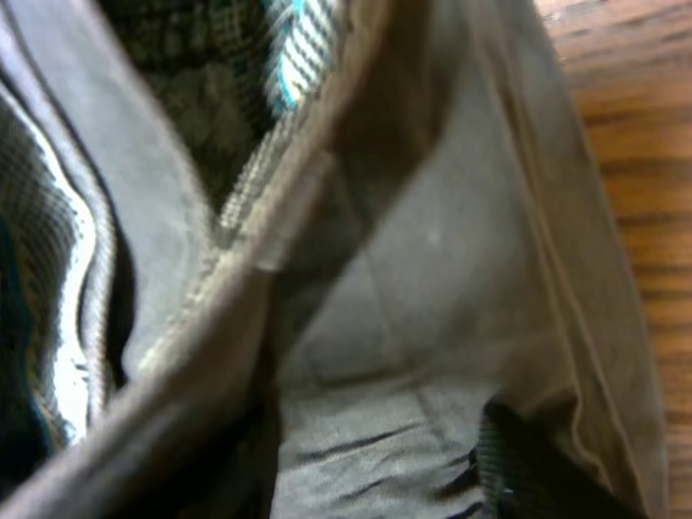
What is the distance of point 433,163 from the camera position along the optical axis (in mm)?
81

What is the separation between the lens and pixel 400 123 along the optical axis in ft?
0.26

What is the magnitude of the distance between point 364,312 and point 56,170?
0.07 meters

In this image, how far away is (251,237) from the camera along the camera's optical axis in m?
0.09

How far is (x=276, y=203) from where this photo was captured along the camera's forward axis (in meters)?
0.09

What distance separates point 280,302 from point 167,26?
2.24 inches

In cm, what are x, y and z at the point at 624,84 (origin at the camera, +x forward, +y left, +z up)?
(7.3, -4.6, 2.9)

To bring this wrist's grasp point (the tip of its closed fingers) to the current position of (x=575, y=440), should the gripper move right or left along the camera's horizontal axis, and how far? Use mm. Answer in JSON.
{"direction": "right", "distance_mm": 38}

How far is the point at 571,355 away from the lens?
0.279ft

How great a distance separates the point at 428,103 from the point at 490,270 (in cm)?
3.1

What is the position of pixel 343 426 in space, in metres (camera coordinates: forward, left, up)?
(0.099, 0.000, -0.035)

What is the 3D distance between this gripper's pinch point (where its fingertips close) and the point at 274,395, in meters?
0.02

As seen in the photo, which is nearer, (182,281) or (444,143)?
(444,143)

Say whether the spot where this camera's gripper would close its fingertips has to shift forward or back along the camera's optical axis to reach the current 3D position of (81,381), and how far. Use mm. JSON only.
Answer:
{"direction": "forward", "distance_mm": 24}

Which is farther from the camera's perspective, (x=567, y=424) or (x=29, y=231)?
(x=29, y=231)

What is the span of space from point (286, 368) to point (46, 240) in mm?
66

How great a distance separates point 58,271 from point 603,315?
12.1cm

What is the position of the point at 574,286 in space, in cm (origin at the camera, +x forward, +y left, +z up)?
(8.2, -4.2, -0.5)

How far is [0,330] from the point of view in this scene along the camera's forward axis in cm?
12.3

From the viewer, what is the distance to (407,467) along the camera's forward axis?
100mm

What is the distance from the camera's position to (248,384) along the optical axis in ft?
0.30

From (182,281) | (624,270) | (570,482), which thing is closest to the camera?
(570,482)

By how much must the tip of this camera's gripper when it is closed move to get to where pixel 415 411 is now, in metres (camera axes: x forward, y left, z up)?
(0.000, -0.008, 0.003)

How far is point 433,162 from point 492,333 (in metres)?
0.03

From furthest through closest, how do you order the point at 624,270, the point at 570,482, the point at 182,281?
the point at 182,281, the point at 624,270, the point at 570,482

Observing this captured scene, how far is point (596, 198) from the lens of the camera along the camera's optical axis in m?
0.08

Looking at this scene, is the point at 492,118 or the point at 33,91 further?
the point at 33,91
